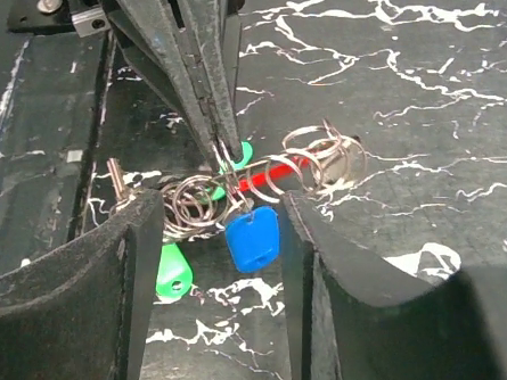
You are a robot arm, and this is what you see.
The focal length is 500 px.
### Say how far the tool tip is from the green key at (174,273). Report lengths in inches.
5.5 inches.

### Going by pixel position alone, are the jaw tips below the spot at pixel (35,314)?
No.

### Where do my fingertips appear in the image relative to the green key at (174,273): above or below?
Above.

